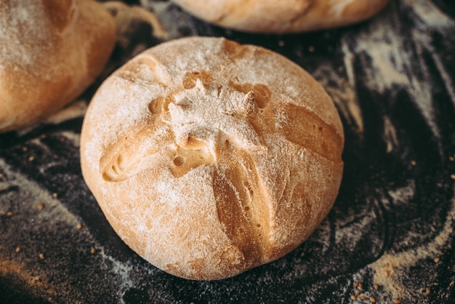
From where the picture was taken, the round bread loaf located at x=211, y=155 is about 44.8 cm away.
The distance between the lens and the surface at x=33, y=244 is 50.6 cm.
The distance from the camera to the surface at x=411, y=258 is 51.0 cm.
Along the camera's viewing axis, the surface at x=304, y=124 is 47.6 cm out.
The distance separating the round bread loaf located at x=211, y=155 and the surface at x=304, y=124 is roughly 8.0 cm.
The surface at x=411, y=258 lies at a distance from the surface at x=216, y=226 of about 17.7 cm.
The surface at x=216, y=226 sits 44.1 cm from the camera.
